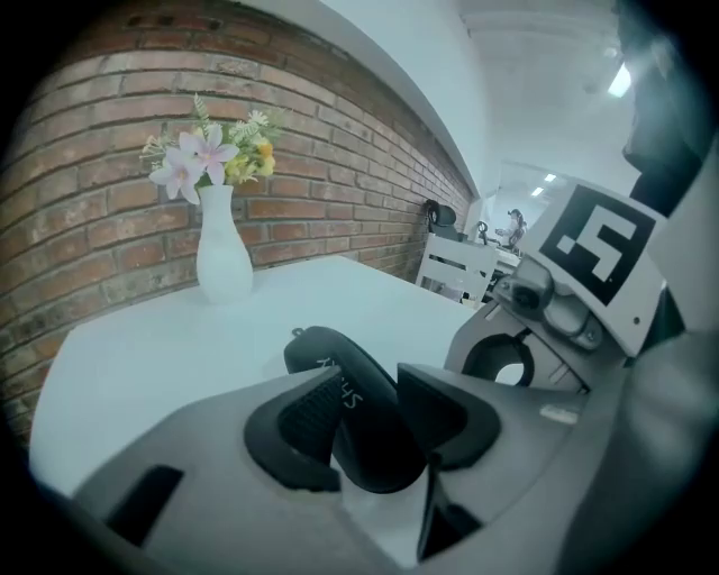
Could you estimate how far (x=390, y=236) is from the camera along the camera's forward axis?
2.777ft

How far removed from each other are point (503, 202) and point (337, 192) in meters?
4.233

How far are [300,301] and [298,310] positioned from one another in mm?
30

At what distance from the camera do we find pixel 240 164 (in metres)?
0.205

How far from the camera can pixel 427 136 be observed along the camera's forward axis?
0.769 meters

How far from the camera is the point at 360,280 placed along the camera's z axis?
1.431 feet

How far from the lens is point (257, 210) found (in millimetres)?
358

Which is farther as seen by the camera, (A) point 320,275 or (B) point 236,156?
(A) point 320,275

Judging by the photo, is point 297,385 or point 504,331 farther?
point 504,331

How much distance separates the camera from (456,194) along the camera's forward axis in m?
1.519

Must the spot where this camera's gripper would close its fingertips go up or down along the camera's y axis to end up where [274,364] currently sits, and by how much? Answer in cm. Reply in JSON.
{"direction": "down", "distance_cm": 4.2}

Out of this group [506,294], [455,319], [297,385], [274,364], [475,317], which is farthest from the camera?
[455,319]

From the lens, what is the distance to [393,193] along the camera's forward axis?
74.1 cm

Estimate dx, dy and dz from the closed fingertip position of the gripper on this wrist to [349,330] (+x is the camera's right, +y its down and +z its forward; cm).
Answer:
(-2.9, 1.7, 14.8)

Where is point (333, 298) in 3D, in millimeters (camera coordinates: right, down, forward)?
(-62, 26, 341)

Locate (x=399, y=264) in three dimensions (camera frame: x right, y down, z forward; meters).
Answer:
(0.221, -0.131, 1.032)

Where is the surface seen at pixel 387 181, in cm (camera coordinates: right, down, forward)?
(10.3, -45.8, 67.3)

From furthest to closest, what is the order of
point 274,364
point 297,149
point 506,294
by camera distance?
point 297,149 → point 274,364 → point 506,294

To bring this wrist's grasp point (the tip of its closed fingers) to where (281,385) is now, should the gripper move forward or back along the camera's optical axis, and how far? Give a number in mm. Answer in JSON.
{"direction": "back", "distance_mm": 44}

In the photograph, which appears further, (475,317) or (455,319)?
(455,319)

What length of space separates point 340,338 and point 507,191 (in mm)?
4632

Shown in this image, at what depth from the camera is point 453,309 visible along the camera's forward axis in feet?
1.163

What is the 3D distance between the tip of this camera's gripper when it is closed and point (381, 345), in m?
0.133

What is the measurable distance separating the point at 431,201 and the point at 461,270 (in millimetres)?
491

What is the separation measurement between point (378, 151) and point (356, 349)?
0.732m

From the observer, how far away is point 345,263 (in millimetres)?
544

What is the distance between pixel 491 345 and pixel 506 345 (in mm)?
11
